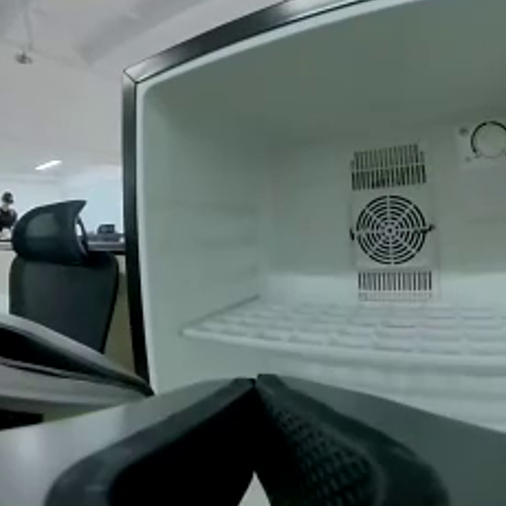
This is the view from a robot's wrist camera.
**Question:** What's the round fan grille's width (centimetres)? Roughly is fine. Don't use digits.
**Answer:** Eight centimetres

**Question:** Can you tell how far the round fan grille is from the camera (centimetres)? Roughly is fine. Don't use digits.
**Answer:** Thirty-seven centimetres

